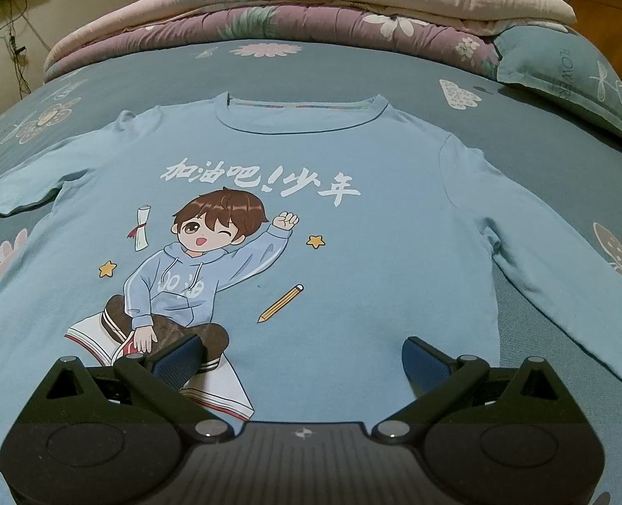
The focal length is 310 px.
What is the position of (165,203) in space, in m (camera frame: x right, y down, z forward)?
(-0.108, -0.038, 0.211)

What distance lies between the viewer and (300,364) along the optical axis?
0.135 meters

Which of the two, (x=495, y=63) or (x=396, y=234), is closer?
(x=396, y=234)

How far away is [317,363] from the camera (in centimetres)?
13.6

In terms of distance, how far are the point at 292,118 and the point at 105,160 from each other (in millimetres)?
202

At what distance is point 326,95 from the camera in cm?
35.0

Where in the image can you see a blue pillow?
[570,81]

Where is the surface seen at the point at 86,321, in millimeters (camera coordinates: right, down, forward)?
(-133, 40, 144)

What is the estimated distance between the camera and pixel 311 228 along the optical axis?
0.193m

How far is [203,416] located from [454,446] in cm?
5.4

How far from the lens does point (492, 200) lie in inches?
8.62

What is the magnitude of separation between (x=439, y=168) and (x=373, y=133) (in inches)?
2.92

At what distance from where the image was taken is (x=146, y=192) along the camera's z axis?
0.725 ft

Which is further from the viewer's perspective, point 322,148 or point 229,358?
point 322,148

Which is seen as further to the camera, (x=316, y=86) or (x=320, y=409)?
(x=316, y=86)

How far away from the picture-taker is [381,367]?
0.134 m

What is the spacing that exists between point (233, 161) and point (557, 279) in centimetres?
27.0

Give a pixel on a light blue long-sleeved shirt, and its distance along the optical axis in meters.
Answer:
(355, 240), 0.187 meters

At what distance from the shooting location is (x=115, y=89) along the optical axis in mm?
438
